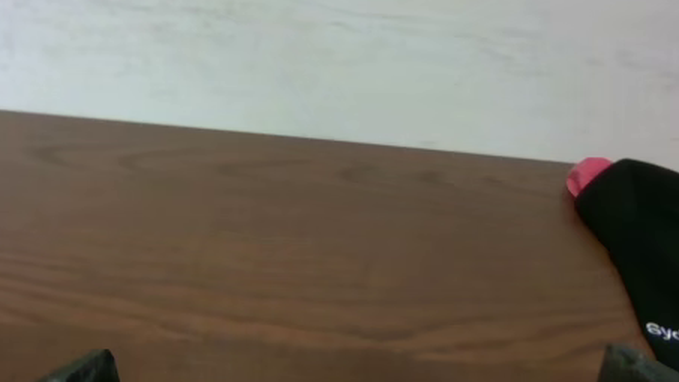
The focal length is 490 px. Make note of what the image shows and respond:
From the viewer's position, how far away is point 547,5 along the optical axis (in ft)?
1.715

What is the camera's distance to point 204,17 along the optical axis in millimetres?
552

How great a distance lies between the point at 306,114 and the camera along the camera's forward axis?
595 millimetres

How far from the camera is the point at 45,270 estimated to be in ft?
1.198

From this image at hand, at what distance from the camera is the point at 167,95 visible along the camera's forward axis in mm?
596

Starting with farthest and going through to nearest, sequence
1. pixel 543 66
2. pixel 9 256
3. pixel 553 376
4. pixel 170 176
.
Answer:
1. pixel 543 66
2. pixel 170 176
3. pixel 9 256
4. pixel 553 376

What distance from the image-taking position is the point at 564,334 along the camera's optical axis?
0.346 metres

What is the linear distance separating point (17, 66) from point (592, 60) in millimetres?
673

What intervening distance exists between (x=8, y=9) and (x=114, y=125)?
0.536 ft

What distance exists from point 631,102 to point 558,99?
0.088m

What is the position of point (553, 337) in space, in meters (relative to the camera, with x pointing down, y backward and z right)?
(0.106, -0.342, 0.155)

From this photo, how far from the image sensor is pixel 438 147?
0.604 m

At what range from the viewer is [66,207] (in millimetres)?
440

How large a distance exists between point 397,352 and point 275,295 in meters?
0.100

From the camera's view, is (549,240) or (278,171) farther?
(278,171)

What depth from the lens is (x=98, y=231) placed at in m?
0.414

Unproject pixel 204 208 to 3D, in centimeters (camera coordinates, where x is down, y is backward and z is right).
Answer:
(1.7, -45.8, -12.6)

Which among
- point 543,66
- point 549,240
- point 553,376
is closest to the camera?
point 553,376

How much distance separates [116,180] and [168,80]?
15.7 cm

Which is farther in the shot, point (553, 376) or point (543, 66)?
point (543, 66)

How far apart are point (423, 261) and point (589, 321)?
0.136 meters

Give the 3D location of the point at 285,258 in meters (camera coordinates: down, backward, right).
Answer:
(0.056, -0.400, -0.044)

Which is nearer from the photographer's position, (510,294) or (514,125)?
(510,294)
